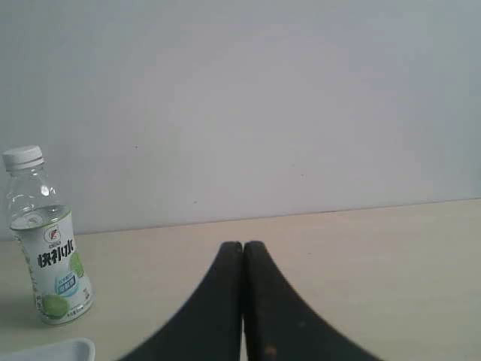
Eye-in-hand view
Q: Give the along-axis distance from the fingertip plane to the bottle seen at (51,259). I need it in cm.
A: 28.8
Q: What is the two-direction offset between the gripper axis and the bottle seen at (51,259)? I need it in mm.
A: left 226; down 190
